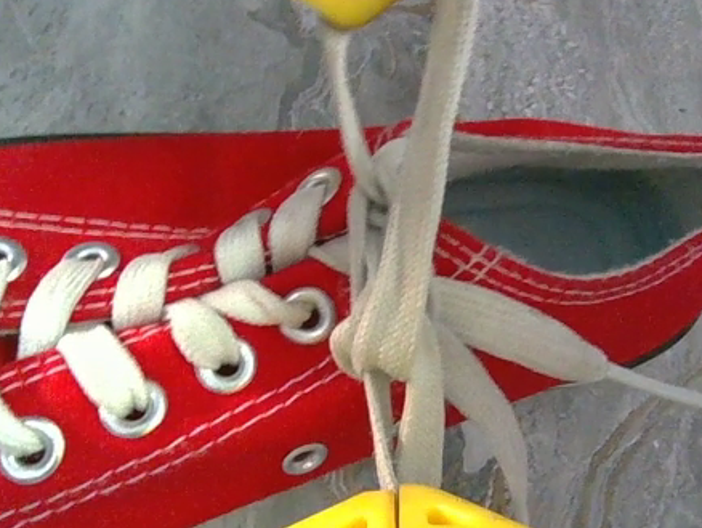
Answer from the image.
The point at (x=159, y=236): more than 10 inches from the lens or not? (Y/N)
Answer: N.
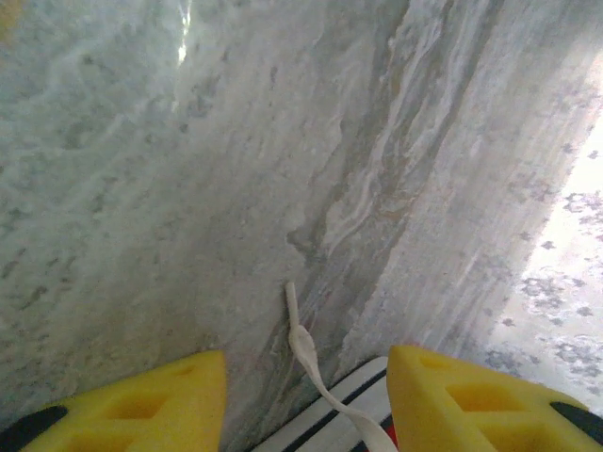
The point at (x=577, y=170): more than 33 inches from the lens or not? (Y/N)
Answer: N.
